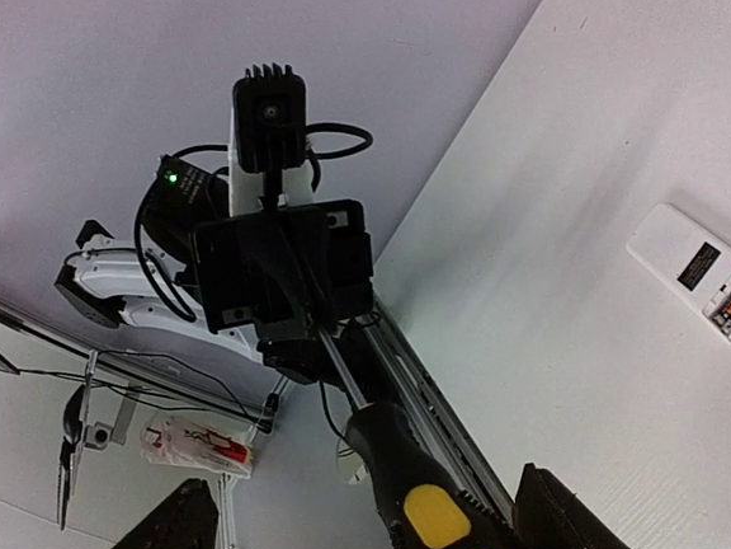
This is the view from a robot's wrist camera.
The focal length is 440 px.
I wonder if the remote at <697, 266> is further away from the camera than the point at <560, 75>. Nope.
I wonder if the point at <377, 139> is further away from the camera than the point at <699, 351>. Yep.
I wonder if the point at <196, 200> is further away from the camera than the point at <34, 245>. Nope.
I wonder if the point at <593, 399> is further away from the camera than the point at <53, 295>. Nope.
